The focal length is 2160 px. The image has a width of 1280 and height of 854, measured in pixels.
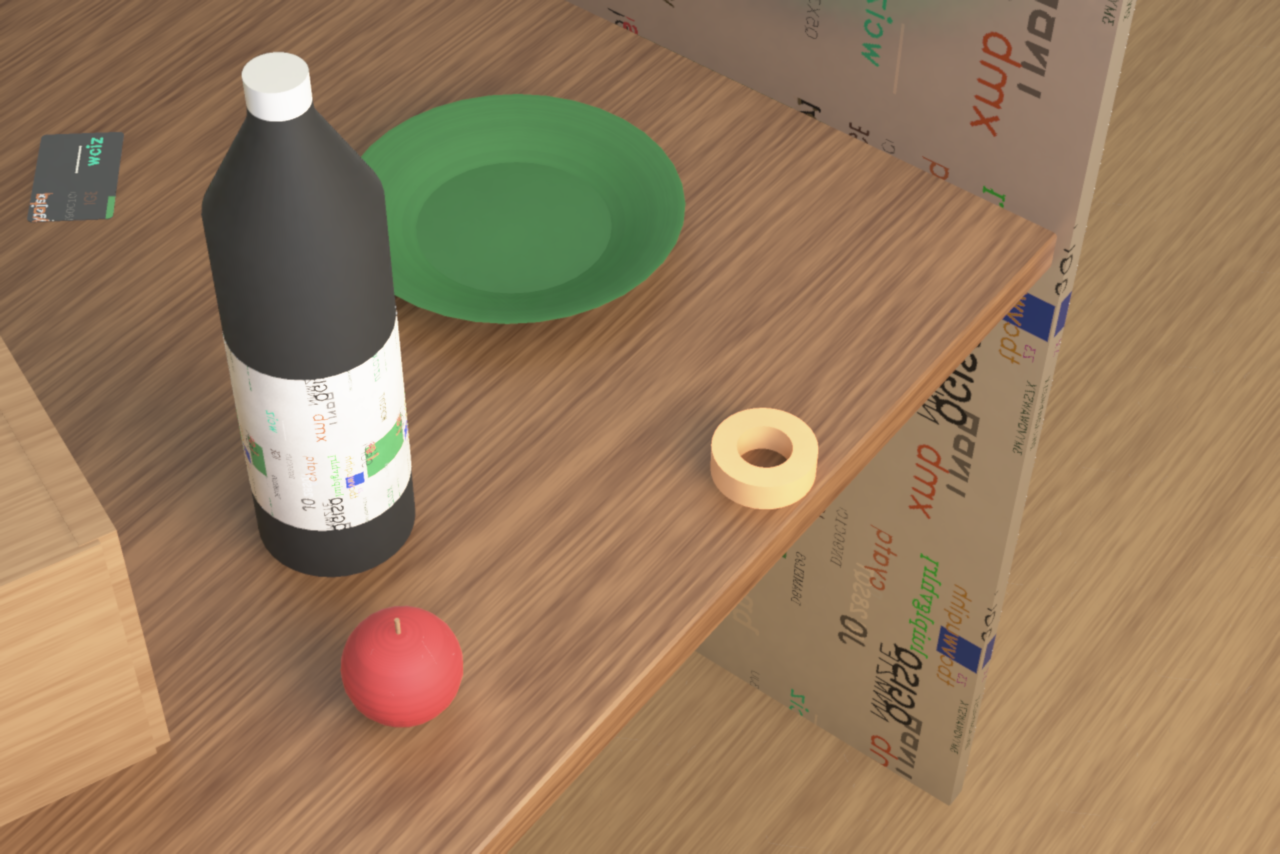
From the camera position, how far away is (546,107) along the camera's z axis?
1424mm

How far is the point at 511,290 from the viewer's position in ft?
4.362

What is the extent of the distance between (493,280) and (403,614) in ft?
1.005

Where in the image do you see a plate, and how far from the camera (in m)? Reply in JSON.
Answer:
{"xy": [524, 207], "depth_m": 1.382}

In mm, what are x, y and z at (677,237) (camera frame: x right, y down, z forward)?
(23, -117, 1336)

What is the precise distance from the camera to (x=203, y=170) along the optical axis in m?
1.408

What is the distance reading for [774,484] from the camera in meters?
1.205

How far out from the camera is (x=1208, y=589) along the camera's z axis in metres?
2.020

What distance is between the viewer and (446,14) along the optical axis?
5.005ft

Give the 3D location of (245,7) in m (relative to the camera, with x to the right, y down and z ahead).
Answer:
(-0.279, -0.297, 1.528)

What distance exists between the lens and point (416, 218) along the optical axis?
4.504 feet

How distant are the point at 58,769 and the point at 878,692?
0.898 m

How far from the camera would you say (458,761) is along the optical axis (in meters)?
1.100

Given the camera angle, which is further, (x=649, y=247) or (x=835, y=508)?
(x=835, y=508)

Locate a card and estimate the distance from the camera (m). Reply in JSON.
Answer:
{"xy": [76, 177], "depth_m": 1.401}

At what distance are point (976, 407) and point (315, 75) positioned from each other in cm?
51.5

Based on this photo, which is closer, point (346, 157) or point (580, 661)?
point (346, 157)

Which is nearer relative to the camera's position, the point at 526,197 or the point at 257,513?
the point at 257,513

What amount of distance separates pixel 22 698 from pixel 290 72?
1.049 feet
